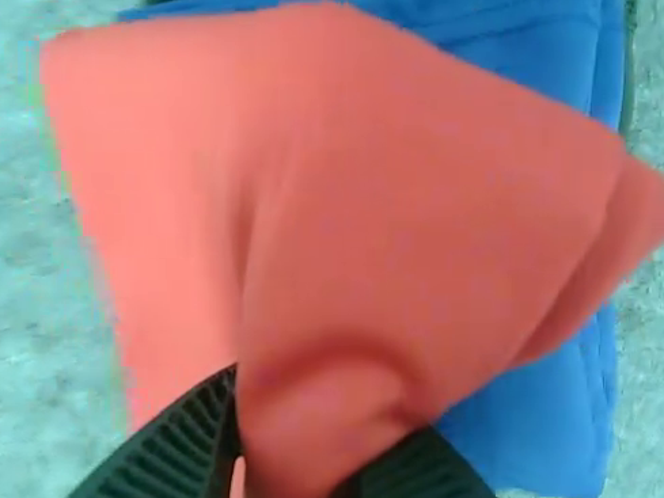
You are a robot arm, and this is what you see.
point (661,262) observed depth (centimeters): 23.2
estimated 3D distance, point (621,311) to point (98,430) (centimeters): 20.7
point (61,483) depth (from camera) (centimeters): 23.8
point (621,311) depth estimate (centimeters): 23.5
point (98,430) depth value (centimeters): 23.6
point (637,40) camera depth (centimeters): 22.3
point (98,308) range from camera (centimeters): 23.0
point (18,154) observed depth (centimeters): 22.3
